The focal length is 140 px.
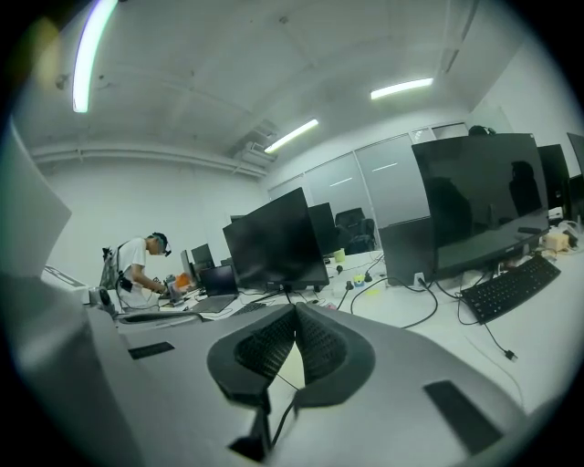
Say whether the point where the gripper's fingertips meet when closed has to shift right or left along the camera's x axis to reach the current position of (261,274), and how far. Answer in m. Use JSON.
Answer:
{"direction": "left", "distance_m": 0.165}

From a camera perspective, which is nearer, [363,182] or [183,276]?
[183,276]

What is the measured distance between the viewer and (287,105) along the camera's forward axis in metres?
2.36

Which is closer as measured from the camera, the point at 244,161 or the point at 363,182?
the point at 363,182

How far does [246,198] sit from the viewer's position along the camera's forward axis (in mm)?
3651

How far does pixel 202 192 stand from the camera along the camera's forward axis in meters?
2.67

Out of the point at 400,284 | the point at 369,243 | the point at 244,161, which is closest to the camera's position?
the point at 400,284

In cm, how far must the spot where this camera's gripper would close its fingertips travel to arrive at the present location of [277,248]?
48.4

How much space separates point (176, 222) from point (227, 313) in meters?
2.48

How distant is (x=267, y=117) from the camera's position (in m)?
2.55

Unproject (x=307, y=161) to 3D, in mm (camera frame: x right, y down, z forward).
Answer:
(302, -1791, 3228)

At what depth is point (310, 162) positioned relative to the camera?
3191 mm

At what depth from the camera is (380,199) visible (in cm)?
255.7

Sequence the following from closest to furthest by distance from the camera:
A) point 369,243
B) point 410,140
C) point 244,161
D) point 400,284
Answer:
point 400,284 < point 369,243 < point 410,140 < point 244,161

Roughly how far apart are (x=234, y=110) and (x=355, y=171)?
279.8cm

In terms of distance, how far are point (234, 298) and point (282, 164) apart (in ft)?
11.84

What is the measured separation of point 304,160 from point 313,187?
2.521ft

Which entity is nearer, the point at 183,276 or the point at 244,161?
the point at 183,276

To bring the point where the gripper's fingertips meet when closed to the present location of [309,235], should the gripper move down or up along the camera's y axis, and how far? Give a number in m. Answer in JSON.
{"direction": "up", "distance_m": 0.046}

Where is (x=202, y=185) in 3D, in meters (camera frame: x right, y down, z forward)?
(-2.080, -1.081, 2.690)

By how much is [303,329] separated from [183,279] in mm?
2285

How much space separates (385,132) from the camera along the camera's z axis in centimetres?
225.6

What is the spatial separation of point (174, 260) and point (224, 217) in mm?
1433

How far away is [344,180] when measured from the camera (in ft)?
9.42

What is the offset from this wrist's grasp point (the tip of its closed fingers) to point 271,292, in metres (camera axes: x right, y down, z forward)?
(-0.132, 0.296, 0.677)

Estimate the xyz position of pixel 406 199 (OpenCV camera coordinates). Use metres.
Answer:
(2.228, -0.689, 2.299)

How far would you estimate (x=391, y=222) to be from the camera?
251.0 centimetres
